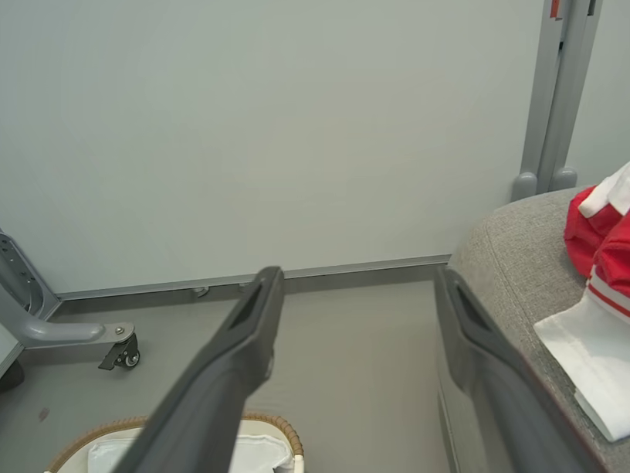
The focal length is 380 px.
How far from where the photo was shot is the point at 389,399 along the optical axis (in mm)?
565

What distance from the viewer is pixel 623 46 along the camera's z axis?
492mm

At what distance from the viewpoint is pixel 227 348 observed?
83mm

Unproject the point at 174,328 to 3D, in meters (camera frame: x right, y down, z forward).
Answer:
(-0.286, 0.188, 0.791)

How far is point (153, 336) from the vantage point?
0.780 metres

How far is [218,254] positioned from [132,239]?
16.0 cm

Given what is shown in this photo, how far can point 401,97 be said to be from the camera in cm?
55.8

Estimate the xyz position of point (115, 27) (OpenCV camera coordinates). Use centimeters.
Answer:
(-26.9, -28.3, 53.1)

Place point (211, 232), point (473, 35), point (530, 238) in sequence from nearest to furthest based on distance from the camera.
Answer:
1. point (530, 238)
2. point (473, 35)
3. point (211, 232)

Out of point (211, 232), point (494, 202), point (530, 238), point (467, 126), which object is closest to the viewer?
point (530, 238)

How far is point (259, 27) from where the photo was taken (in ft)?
1.707

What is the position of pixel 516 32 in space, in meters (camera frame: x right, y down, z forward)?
(0.277, -0.281, 0.499)

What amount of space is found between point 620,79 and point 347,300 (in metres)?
0.580

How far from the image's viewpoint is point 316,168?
629 mm

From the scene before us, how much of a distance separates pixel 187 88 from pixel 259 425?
470mm

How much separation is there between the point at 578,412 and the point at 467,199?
48.8 cm

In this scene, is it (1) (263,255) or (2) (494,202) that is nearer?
(2) (494,202)

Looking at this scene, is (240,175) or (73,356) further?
(73,356)

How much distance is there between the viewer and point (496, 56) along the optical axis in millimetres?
518

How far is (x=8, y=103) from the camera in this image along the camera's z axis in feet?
1.962

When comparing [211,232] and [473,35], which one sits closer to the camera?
[473,35]

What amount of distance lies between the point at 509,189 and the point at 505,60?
211 millimetres

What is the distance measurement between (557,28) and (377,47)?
250 mm
